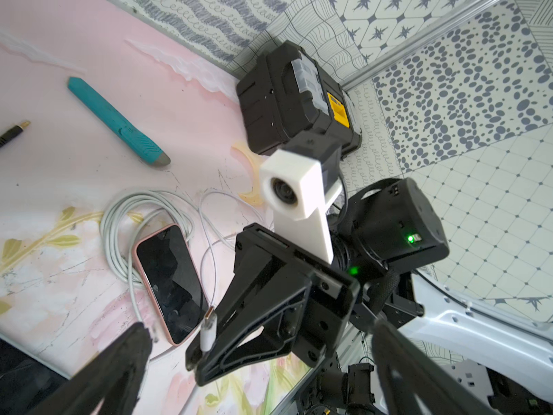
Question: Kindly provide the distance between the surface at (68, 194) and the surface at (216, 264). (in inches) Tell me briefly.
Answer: Roughly 9.3 inches in a straight line.

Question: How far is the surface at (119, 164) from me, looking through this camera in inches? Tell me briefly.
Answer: Maybe 12.6 inches.

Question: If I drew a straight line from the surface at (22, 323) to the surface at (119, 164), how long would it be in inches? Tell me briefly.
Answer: My estimate is 7.8 inches.

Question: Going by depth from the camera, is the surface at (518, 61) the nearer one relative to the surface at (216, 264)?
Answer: No

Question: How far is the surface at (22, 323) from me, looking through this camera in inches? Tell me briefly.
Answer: Approximately 8.4 inches.

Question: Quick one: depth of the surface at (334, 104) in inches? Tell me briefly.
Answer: Roughly 24.6 inches from the viewpoint.

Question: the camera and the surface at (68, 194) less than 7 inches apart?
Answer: No

